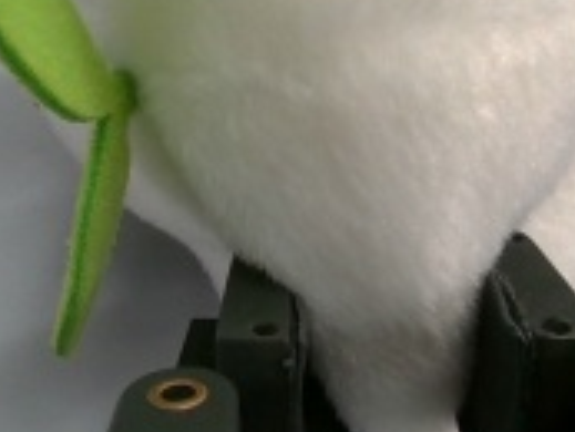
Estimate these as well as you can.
**Depth of the green felt leaf at (21, 28) from the viewer?**
approx. 6.7 cm

**Depth to the toy panda at (410, 94), please.**
approx. 7.8 cm

**please estimate depth for the spot at pixel (317, 61)**
approx. 7.9 cm

**The spot at pixel (101, 88) or the spot at pixel (124, 304), which one's closer?**
the spot at pixel (101, 88)

**Camera distance of the spot at pixel (300, 14)?**
approx. 7.8 cm

**Measure the straight-line distance from the spot at pixel (300, 14) to the green felt leaf at (21, 28).**
approx. 2.8 cm

**From this vantage point, how far off is the spot at pixel (280, 420)?**
approx. 7.7 cm

**Tell me the distance from the viewpoint to the spot at pixel (470, 144).**
approx. 8.1 cm

